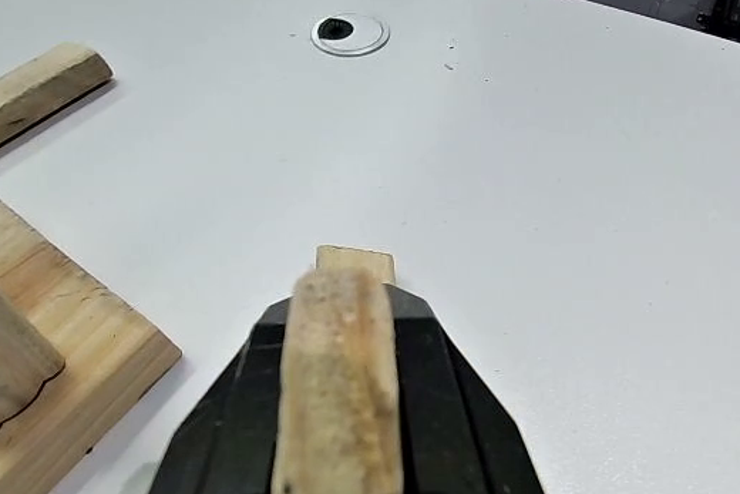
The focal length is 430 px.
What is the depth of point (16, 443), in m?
0.14
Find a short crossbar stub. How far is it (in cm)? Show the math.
Position in the image: (336, 399)
Endpoints: (278, 421), (400, 421)
Apparent size = 400 - 278 = 122 px
True size ≈ 1.7 cm
Distance from the camera = focal length × true size / apparent size = 430 × 1.7 / 122 = 6.0 cm
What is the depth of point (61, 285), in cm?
17.2
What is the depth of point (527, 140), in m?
0.23
